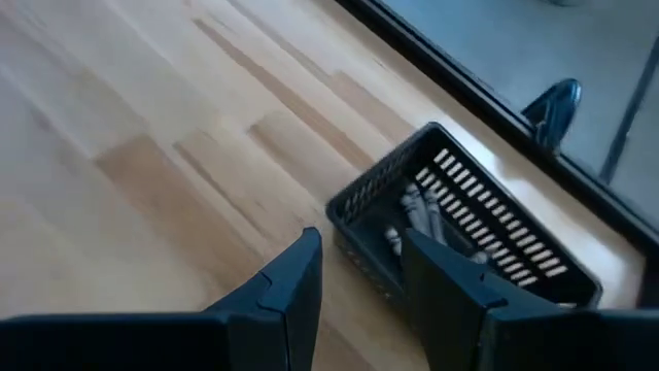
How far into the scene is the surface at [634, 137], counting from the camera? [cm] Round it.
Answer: About 196 centimetres
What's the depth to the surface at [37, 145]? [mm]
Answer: About 210 millimetres
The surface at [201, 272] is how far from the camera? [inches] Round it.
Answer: About 8 inches
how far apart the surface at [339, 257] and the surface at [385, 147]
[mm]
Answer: About 104 millimetres
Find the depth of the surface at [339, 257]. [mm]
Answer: About 231 millimetres
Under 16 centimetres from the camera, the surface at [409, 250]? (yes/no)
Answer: Yes
